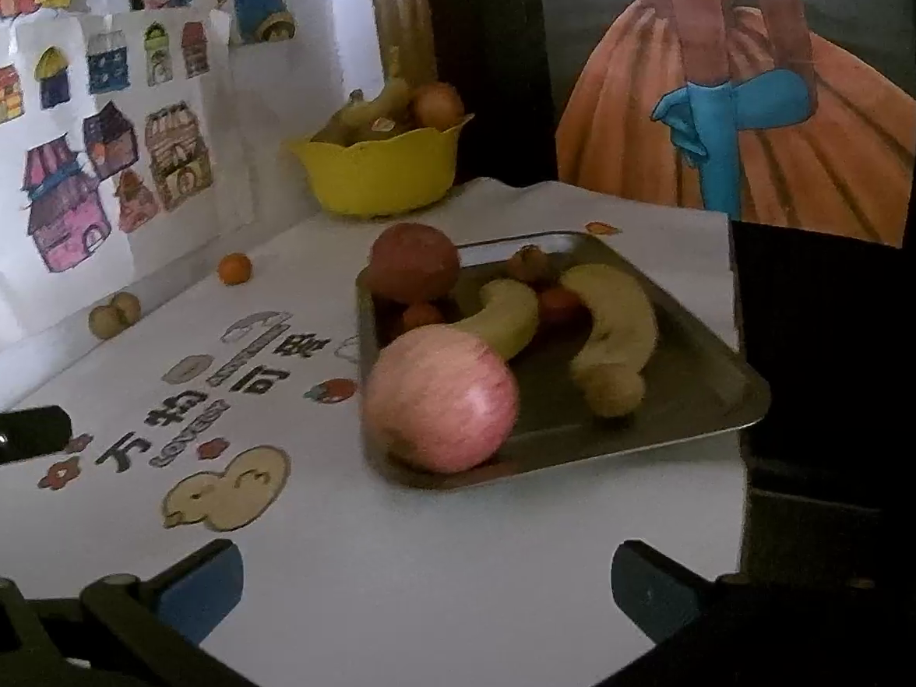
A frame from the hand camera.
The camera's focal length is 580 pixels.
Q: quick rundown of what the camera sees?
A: A metal tray holding apple-like fruit, curved yellow banana-shaped items and some smaller round pieces sits on a white printed cover. A yellow bowl of fruit stands behind it, with a few small round items loose on the left. Drawings of colorful houses hang on the left, and a picture with an orange skirt and blue gloves is at the back right.
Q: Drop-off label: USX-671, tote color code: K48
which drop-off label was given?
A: USX-671
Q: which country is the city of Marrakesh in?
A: Marrakesh is in Morocco.
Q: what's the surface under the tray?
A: White cover with printed cartoons and text
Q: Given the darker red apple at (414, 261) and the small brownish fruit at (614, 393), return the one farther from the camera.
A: The darker red apple, I'd say.
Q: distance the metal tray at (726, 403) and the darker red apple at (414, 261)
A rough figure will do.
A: That's roughly 9 inches.
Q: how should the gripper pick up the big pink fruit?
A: Open wide, grip gently around the middle
